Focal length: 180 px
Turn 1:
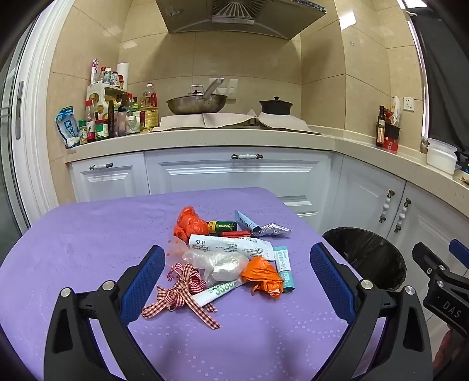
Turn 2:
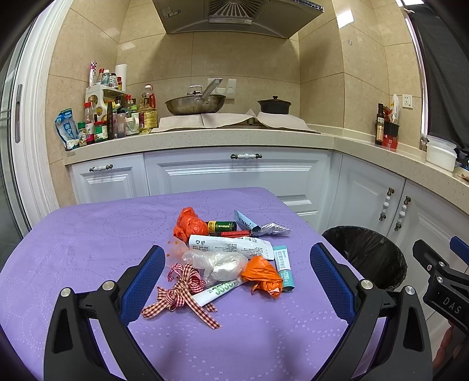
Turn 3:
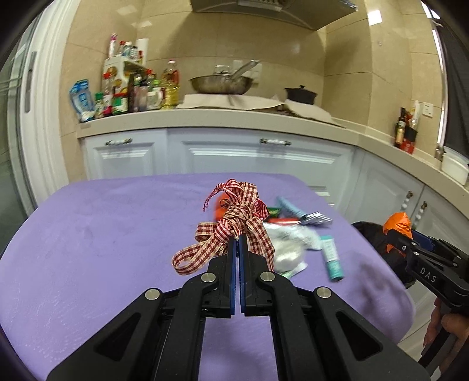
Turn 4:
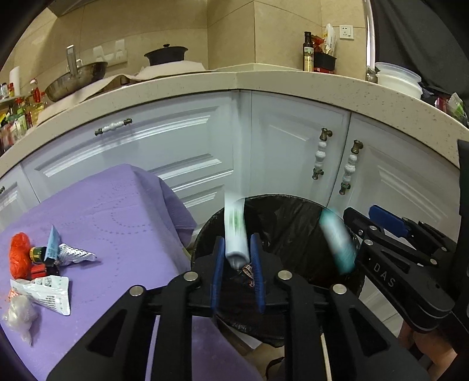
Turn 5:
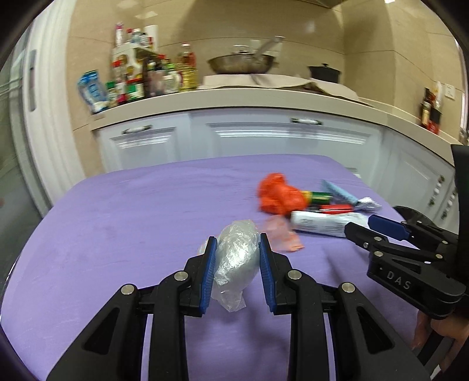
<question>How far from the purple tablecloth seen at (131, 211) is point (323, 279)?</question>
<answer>29.8 centimetres</answer>
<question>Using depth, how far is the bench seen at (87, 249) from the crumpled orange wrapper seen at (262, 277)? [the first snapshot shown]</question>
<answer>31.9 centimetres</answer>
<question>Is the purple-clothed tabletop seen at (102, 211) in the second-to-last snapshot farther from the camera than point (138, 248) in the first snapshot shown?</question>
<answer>No</answer>
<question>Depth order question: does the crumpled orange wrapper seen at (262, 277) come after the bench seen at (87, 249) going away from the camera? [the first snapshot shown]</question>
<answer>No</answer>
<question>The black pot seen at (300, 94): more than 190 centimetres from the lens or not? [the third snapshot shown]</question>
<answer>No</answer>
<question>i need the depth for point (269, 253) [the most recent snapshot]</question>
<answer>9.8 centimetres</answer>
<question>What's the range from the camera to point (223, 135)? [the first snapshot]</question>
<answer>60.7 centimetres</answer>
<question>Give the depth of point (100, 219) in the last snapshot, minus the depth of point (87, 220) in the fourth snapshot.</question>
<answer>5.1 centimetres</answer>
